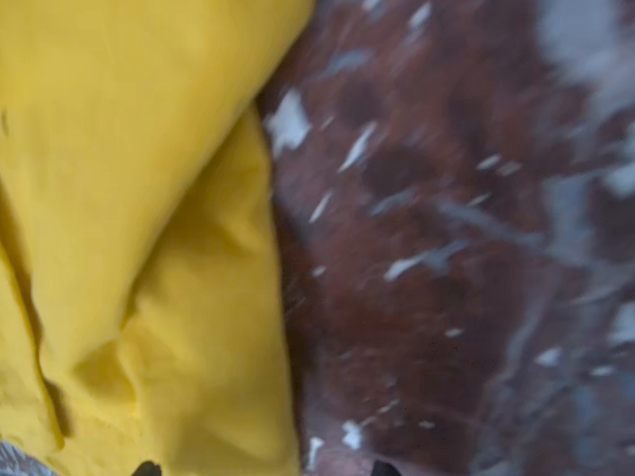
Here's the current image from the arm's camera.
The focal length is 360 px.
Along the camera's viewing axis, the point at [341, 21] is 8.0cm out.
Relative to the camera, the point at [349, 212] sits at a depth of 8.9cm.
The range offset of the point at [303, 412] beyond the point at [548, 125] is 2.6cm.
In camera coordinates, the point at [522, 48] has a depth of 7.7cm.
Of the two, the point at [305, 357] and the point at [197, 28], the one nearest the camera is the point at [197, 28].
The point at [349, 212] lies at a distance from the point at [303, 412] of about 5.7cm.
